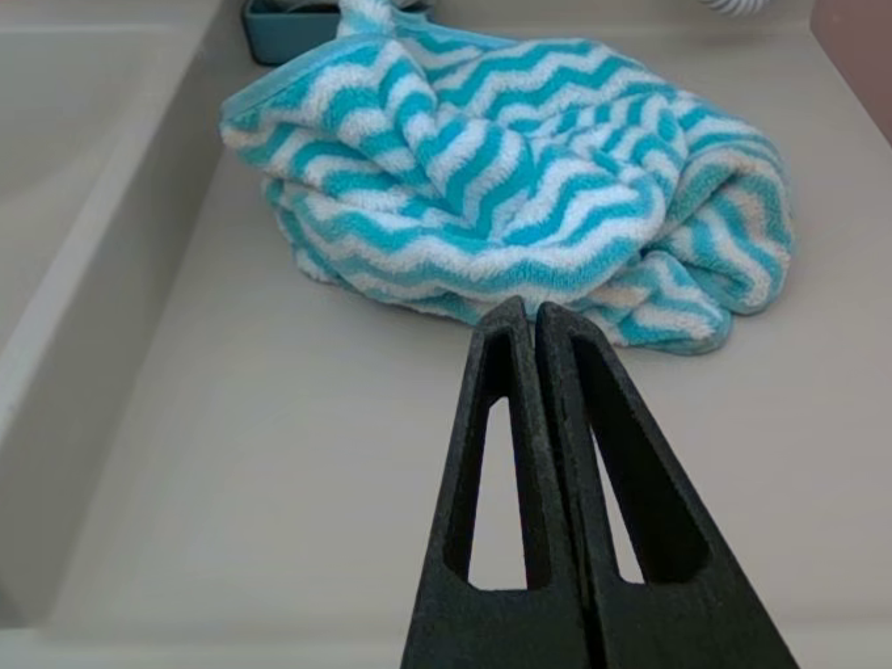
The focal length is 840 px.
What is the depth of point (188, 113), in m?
0.415
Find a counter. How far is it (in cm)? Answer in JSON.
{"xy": [817, 462], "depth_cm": 31.2}
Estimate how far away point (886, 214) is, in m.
0.409
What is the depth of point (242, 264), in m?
0.401
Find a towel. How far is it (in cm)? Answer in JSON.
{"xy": [509, 192], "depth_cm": 31.3}
